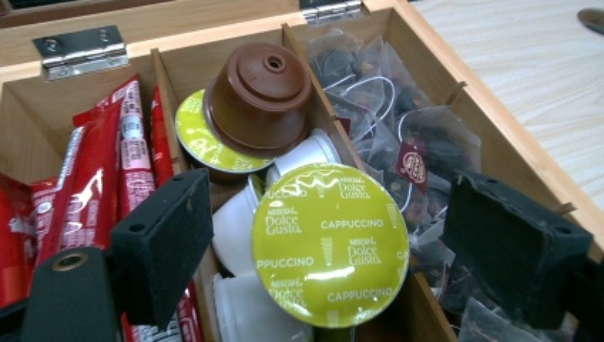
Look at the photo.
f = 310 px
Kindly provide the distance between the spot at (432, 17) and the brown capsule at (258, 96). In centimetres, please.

Roughly 26.8 centimetres.

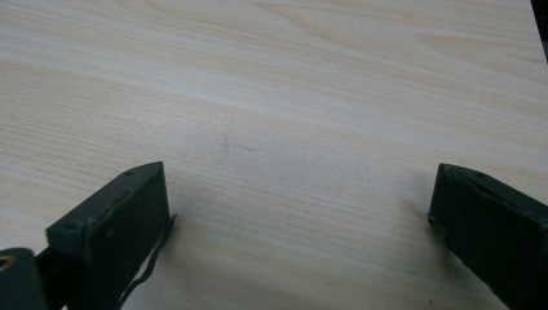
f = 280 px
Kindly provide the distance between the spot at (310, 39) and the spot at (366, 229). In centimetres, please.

Roughly 9.6 centimetres.

